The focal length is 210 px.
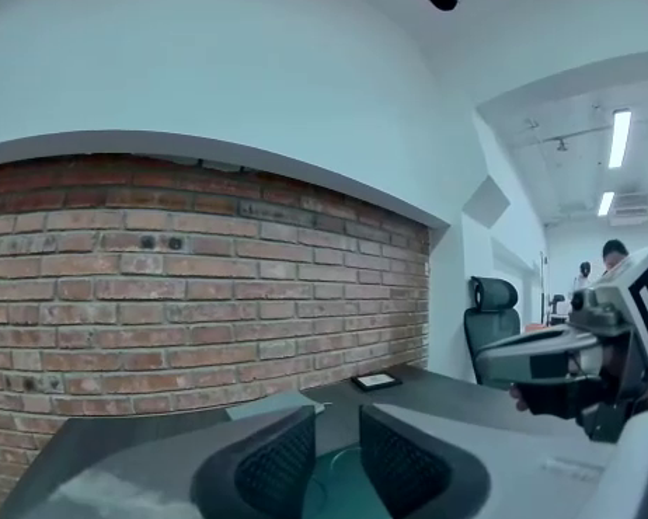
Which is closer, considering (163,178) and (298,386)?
(163,178)

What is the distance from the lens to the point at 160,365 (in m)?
0.408

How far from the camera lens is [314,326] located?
641 millimetres

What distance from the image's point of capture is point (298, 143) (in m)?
0.551

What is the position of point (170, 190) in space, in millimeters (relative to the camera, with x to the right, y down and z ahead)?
(-401, -195, 494)

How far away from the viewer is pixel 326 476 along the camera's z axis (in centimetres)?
18.8

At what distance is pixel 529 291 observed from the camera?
194.8cm

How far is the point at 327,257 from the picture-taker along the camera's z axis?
2.314 ft

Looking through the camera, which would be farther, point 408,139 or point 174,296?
point 408,139

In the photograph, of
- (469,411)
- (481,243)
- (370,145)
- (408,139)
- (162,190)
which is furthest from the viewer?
(481,243)

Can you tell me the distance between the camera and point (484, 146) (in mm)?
817

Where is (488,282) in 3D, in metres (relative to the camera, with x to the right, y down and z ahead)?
(0.711, 0.076, 0.766)

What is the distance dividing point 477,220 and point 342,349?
0.965m

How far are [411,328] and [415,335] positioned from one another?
5.0cm

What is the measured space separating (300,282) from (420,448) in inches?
23.65

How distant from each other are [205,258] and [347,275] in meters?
0.452

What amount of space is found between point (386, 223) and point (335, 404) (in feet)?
2.342

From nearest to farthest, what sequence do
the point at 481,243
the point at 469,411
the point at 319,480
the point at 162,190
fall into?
the point at 319,480
the point at 469,411
the point at 162,190
the point at 481,243

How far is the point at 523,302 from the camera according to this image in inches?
71.40

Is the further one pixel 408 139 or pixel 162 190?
pixel 408 139

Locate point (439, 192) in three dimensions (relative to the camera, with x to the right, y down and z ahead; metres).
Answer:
(0.522, -0.321, 0.893)

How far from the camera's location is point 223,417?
40.4cm

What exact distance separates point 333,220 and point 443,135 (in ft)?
2.778
